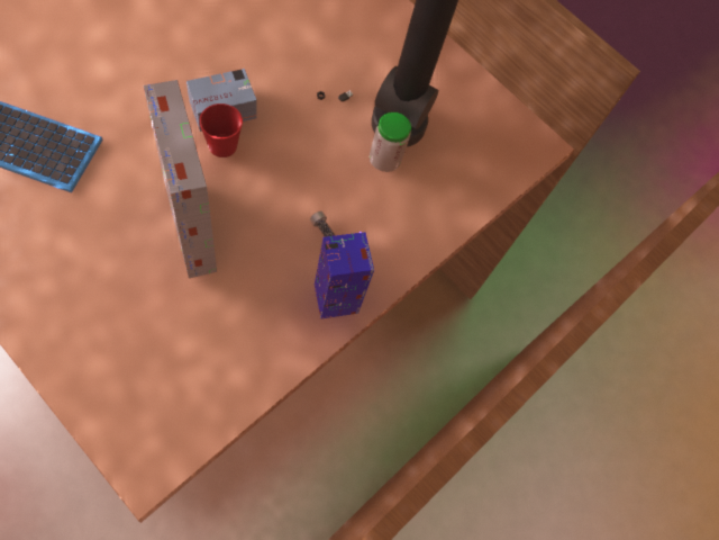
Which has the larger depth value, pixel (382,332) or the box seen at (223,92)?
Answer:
pixel (382,332)
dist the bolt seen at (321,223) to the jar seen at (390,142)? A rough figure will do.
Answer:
around 0.2 metres
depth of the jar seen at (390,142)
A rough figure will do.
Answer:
around 1.4 metres
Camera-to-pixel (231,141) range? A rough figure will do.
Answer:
around 1.4 metres
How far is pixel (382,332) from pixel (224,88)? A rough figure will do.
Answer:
around 1.1 metres
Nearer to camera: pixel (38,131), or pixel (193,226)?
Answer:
pixel (193,226)
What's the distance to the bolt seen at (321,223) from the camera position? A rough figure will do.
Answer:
around 1.4 metres
